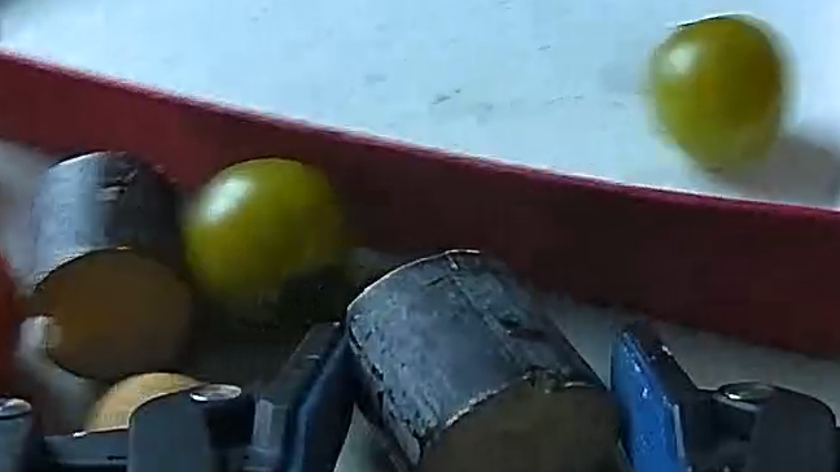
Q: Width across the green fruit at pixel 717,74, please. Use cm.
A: 3.1 cm.
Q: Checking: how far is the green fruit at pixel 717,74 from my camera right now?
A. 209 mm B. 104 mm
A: A.
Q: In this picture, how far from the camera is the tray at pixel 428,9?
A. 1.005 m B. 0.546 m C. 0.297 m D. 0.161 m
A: C.
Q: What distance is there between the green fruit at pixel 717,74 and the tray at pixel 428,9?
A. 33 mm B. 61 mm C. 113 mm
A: C.
